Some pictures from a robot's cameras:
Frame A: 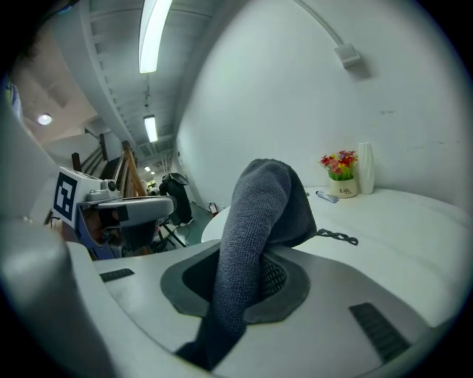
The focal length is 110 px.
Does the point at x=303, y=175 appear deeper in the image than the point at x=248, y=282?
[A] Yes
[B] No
A
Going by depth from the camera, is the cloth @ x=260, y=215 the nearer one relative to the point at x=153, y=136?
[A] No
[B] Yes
B
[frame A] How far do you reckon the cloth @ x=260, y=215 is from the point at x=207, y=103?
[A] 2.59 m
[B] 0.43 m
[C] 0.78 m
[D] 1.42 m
D
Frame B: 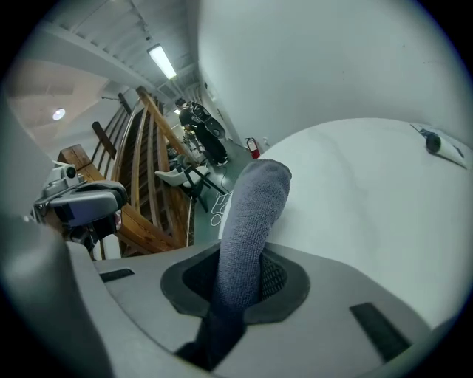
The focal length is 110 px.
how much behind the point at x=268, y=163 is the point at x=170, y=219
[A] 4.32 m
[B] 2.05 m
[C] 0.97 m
C
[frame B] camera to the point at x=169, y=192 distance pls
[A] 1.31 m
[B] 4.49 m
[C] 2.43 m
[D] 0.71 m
A
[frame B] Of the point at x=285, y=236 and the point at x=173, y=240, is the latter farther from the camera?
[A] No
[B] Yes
B
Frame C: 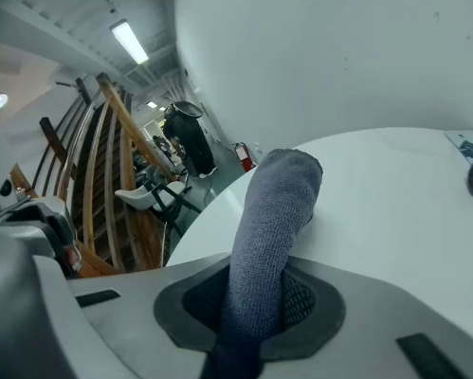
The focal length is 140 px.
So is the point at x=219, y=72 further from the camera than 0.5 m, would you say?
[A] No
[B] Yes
B
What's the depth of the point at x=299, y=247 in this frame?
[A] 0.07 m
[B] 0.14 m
B
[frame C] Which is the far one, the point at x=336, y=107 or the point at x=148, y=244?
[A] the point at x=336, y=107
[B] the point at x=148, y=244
B
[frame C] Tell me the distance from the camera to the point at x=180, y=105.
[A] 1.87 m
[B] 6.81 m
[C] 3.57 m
A
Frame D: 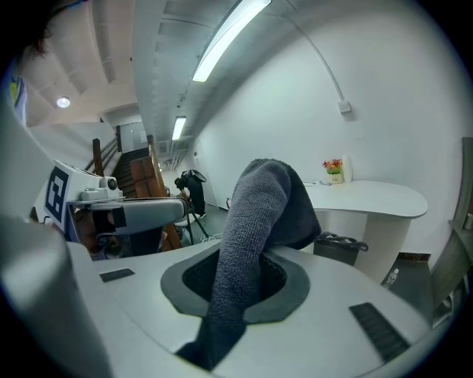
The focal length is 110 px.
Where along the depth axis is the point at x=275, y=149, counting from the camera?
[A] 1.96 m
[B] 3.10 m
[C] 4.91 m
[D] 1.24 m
D
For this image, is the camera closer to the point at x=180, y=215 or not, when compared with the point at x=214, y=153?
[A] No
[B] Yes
B
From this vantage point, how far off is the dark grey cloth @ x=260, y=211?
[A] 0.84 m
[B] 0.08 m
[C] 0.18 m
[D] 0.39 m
B
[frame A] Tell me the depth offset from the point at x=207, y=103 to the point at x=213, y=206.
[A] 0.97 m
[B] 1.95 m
A
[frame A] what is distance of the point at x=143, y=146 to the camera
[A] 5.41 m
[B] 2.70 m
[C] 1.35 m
B
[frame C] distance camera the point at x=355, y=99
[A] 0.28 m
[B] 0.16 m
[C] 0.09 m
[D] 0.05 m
A
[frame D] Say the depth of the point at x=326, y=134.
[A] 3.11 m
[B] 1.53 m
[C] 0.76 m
C
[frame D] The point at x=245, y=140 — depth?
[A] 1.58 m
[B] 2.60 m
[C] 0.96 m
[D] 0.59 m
A
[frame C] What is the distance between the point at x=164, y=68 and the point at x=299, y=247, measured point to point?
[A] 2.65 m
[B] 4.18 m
B
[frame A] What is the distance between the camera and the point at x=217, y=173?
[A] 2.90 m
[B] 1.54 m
B
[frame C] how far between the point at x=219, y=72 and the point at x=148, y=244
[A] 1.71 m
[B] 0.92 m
A
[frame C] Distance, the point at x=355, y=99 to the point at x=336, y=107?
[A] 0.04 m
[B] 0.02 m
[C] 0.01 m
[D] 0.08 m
D
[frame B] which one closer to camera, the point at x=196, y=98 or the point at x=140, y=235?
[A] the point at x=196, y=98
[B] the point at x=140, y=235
B
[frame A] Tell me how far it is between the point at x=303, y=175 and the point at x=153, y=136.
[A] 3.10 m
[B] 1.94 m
A
